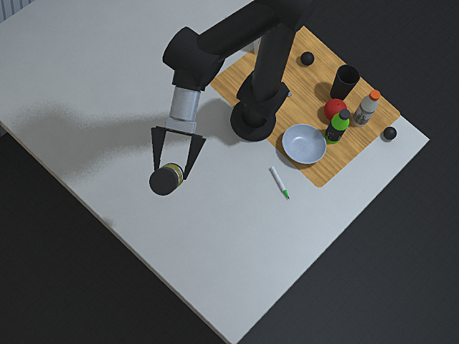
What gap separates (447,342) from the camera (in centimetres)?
277.8

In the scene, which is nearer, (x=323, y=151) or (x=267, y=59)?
(x=267, y=59)

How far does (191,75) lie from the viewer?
1786mm

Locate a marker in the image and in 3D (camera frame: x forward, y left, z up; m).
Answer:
[279, 180], at (2.246, -0.142, -0.025)

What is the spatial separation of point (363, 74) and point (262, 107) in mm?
1198

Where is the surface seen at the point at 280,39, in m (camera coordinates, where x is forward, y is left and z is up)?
(1.824, -0.117, 0.307)

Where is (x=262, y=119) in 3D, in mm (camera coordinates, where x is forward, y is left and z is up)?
(2243, -95, 150)

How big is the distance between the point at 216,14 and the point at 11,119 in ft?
2.358

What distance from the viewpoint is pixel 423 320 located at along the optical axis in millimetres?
2800

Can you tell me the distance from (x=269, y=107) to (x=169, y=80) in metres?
0.367

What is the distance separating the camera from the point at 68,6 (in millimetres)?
2409

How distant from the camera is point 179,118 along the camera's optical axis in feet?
5.923

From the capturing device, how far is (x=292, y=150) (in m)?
2.304

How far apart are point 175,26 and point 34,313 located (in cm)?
104.2

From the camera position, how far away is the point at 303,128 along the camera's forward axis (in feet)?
7.624

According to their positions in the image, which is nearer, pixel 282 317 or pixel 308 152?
pixel 308 152

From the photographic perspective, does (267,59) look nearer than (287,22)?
No

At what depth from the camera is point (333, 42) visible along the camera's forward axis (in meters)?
3.280
